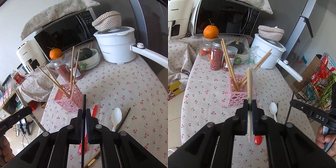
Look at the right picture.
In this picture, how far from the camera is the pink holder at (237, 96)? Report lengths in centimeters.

The pink holder at (237, 96) has a depth from the camera of 23.6 centimeters.

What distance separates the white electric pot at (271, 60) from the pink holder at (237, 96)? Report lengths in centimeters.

distance from the white electric pot at (271, 60) to the pink holder at (237, 96) is roughly 35.3 centimeters

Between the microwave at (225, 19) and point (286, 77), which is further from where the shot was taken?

Of point (286, 77) and the microwave at (225, 19), the camera is farther from point (286, 77).

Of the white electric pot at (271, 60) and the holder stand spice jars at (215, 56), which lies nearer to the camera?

In this photo, of the white electric pot at (271, 60) and the holder stand spice jars at (215, 56), the one closer to the camera is the holder stand spice jars.

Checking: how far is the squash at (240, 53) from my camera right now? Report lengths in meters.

The squash at (240, 53) is at a depth of 0.433 meters.

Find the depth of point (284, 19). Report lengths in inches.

Measured from the camera, point (284, 19) is 19.1 inches away.

